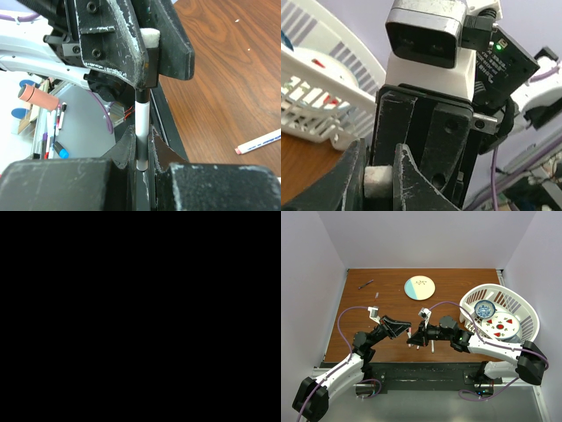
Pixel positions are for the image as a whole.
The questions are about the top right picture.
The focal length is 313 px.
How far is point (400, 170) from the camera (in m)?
0.105
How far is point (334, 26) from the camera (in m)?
0.768
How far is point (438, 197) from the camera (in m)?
0.084
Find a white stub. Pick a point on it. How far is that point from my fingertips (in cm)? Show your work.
Where the fingertips would meet: pixel (381, 150), depth: about 14.8 cm
White stub: pixel (377, 185), depth: about 11.9 cm
Ahead = object depth - fingertip depth = 11.9 - 14.8 = -2.9 cm
Right of the fingertips: about 0.0 cm
Down from the fingertips: about 0.8 cm
Distance = sqrt(ahead^2 + right^2 + down^2) = sqrt((-2.9)^2 + 0.0^2 + 0.8^2) = 3.0 cm
